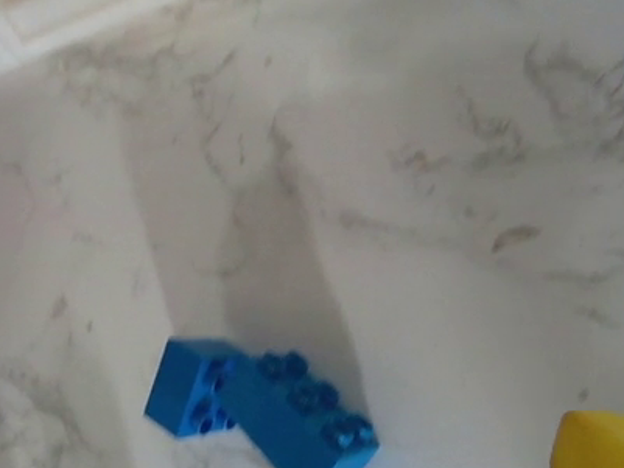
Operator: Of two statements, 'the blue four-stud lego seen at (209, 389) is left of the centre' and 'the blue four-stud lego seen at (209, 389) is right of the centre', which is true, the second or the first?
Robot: the first
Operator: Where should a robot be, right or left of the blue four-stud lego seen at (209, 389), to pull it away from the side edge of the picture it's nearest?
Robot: right
